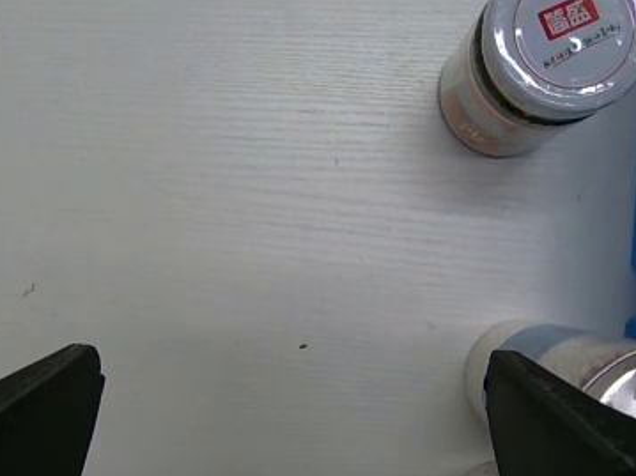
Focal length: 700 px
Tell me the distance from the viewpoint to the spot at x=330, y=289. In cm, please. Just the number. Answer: 34.3
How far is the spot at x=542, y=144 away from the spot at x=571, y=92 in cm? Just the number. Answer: 6.8
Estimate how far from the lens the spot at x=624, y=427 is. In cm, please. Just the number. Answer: 9.7
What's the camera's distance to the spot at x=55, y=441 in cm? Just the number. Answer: 12.4
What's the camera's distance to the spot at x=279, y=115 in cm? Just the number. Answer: 34.7
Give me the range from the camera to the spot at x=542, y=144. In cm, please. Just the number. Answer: 32.2
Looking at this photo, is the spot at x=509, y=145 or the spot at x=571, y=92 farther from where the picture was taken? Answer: spot at x=509, y=145
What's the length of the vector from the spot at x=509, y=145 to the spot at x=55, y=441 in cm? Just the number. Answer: 24.8
